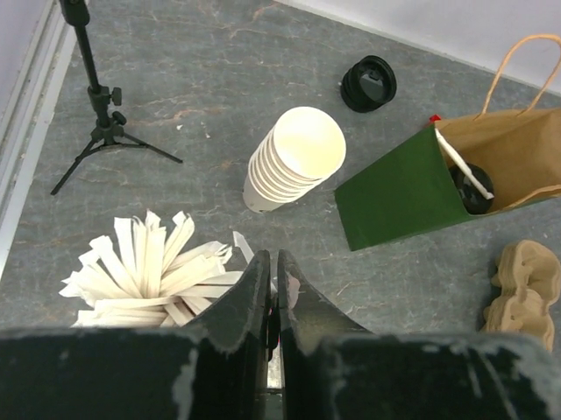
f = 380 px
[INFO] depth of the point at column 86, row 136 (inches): 22.4
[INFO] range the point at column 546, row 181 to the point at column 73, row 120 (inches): 27.2
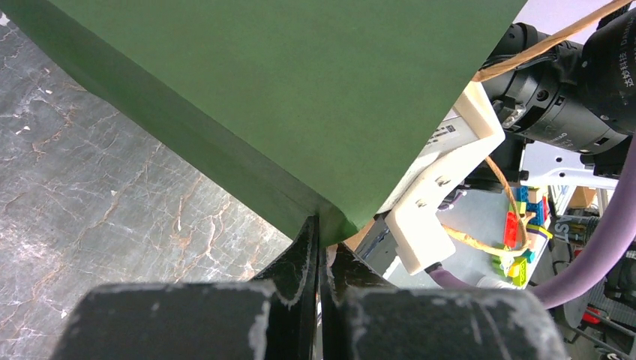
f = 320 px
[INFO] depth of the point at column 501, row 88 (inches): 6.7
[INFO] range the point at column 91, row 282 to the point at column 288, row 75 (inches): 11.1
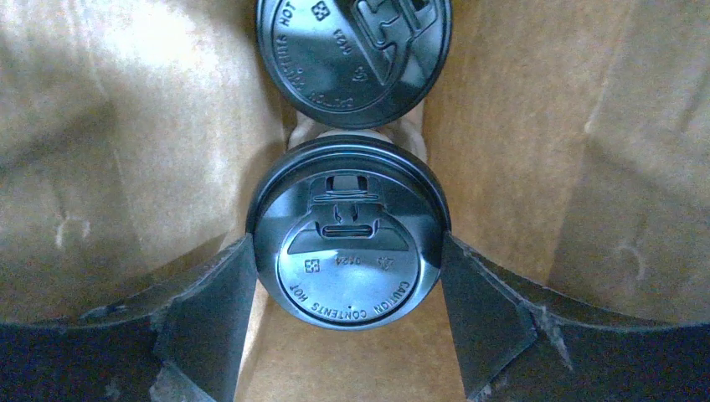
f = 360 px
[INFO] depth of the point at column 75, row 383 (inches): 1.3
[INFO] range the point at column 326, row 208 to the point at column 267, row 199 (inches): 0.9
